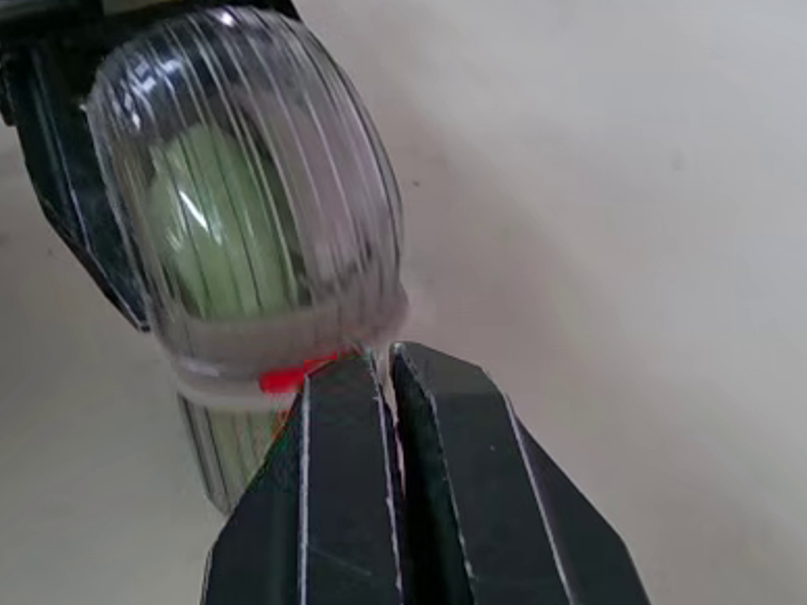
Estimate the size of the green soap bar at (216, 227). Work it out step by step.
Physical span ~ 3.2 cm
Opposite edges: (186, 132), (244, 316)
Span in pixels = sqrt((244 - 186)**2 + (316 - 132)**2) = 193 px
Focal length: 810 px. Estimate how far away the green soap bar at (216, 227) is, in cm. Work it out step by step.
Distance = focal length * physical span / span in pixels = 810 * 3.2 / 193 = 13.4 cm
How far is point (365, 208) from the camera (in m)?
0.138
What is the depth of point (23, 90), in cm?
17.7
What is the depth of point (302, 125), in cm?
13.6
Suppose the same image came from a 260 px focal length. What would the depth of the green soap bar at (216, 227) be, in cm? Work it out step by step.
Distance = focal length * physical span / span in pixels = 260 * 3.2 / 193 = 4.3 cm
